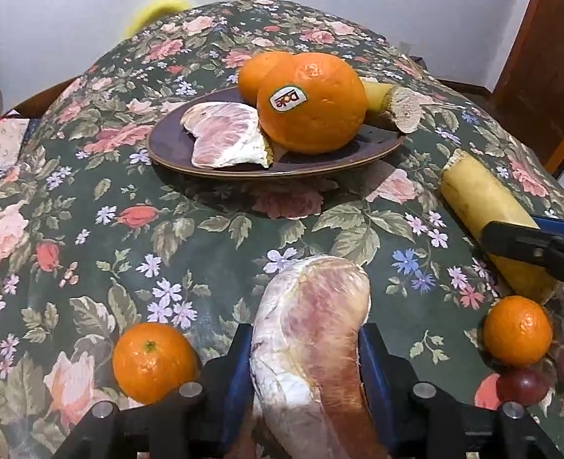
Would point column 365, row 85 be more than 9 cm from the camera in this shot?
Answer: Yes
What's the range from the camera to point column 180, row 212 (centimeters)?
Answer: About 16.9 cm
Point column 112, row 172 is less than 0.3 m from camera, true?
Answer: Yes
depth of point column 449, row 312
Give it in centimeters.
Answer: About 12.9 cm
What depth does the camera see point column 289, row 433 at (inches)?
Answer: About 3.2 in
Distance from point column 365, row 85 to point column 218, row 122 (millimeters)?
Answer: About 103 mm
